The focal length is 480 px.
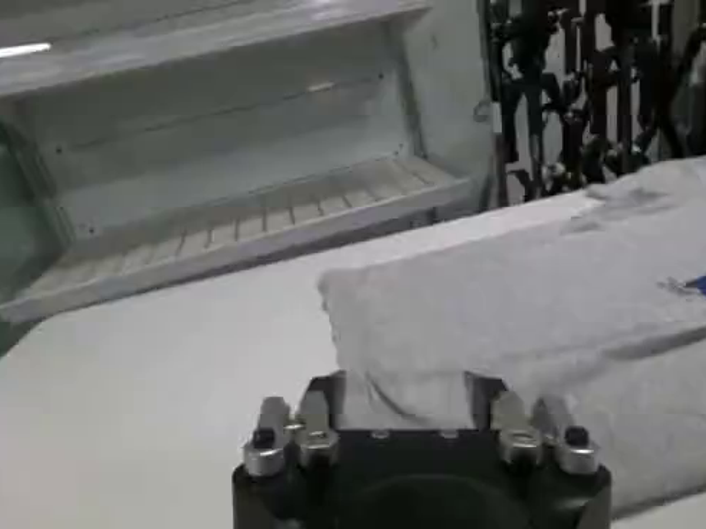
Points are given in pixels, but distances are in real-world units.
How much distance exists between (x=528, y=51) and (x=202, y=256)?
2.710 ft

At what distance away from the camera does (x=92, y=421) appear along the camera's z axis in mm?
364

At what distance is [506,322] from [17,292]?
3.110 feet

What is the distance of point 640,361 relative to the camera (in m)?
0.291

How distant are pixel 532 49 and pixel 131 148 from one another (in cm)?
96.5

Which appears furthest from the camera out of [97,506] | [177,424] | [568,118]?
[568,118]

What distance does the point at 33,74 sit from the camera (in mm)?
767

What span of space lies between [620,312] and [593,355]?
60 mm

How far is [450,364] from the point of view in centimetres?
33.3

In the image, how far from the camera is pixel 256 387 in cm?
35.9

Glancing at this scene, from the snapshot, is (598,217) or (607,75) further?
(607,75)

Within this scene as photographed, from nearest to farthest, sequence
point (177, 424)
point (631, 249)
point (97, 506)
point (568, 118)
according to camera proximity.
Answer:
1. point (97, 506)
2. point (177, 424)
3. point (631, 249)
4. point (568, 118)

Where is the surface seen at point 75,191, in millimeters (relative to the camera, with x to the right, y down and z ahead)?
(-674, -176, 1186)

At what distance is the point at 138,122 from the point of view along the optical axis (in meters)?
1.167

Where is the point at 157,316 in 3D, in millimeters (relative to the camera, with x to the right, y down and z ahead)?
(-210, 57, 521)

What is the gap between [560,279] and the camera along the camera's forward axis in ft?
1.332

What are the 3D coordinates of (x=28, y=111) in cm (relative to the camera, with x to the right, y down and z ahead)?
(-74.0, -34.9, 111.8)

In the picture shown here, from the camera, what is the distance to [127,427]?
0.348 metres

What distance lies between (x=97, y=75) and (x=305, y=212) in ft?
1.447

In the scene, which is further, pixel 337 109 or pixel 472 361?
pixel 337 109

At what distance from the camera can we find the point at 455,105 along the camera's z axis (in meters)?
0.958

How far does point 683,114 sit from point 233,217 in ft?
4.053

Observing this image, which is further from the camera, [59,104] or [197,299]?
[59,104]
